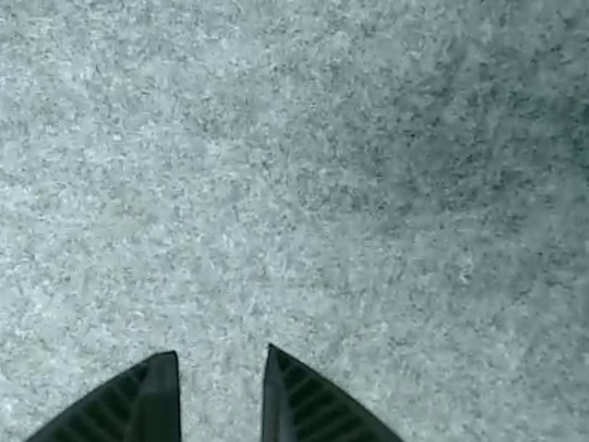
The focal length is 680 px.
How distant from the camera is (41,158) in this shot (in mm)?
213

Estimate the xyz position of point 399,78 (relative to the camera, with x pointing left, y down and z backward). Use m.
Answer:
(-0.031, -0.042, -0.209)

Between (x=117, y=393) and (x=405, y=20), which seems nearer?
(x=117, y=393)

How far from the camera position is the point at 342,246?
0.216m

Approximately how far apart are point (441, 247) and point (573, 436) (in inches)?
2.91

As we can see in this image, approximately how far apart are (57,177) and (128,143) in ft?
0.086

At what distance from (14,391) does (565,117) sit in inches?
7.78

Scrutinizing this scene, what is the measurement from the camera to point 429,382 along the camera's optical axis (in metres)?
0.222

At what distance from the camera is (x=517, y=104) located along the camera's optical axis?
210 millimetres

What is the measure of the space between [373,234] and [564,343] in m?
0.068

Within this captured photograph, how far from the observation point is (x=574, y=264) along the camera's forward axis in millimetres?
217

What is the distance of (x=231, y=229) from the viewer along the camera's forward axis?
215 mm

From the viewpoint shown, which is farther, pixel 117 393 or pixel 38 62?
pixel 38 62

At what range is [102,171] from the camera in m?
0.213

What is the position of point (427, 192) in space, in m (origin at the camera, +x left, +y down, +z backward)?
(-0.040, -0.009, -0.214)

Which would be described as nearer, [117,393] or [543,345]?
[117,393]

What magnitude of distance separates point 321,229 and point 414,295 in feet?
0.118

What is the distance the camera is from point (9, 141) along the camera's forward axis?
0.212 metres

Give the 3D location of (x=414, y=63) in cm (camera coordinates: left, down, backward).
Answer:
(-3.5, -4.6, -20.9)

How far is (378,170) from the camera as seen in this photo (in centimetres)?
21.3

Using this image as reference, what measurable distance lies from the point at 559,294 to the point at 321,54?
0.339ft
